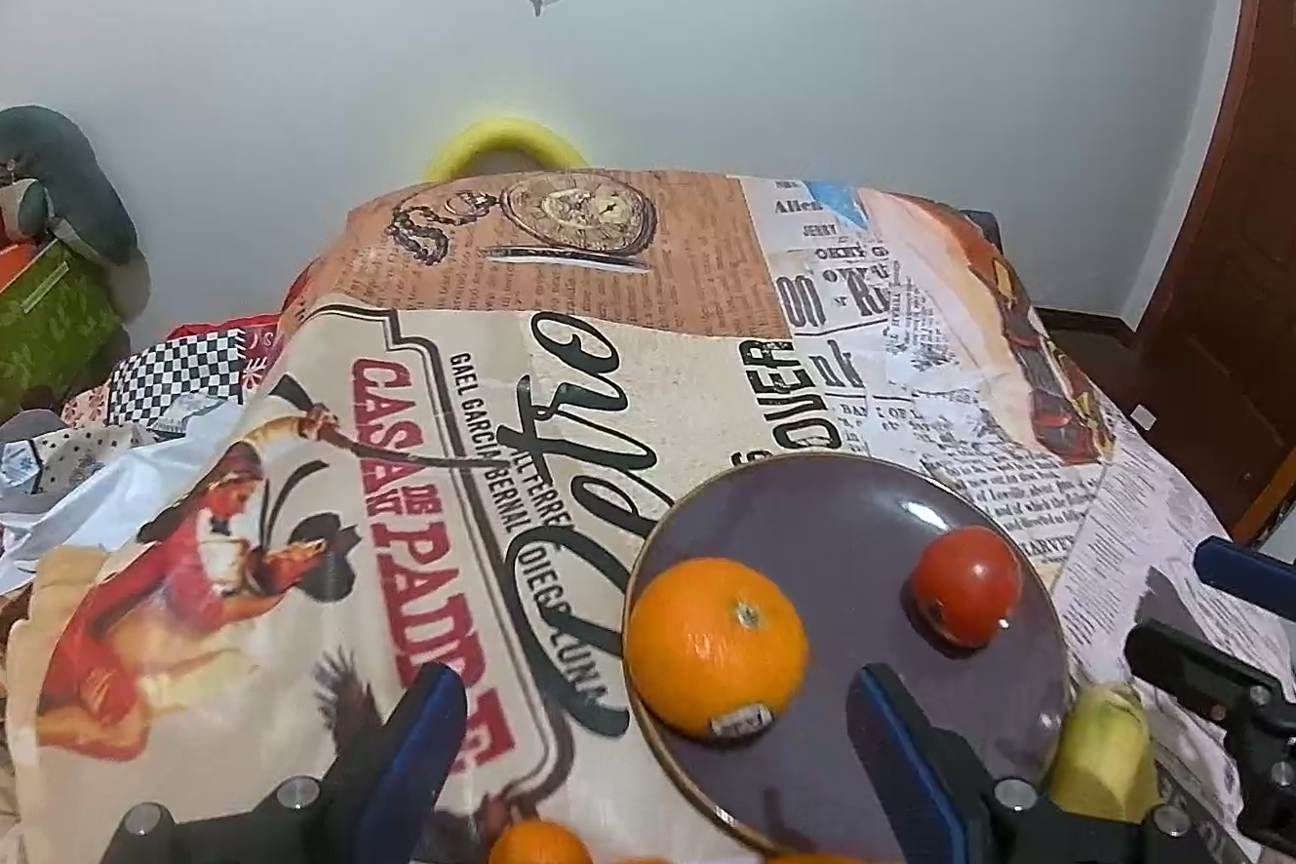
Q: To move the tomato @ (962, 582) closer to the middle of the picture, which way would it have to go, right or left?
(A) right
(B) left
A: (B)
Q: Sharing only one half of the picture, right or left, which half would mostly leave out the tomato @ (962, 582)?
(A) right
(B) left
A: (B)
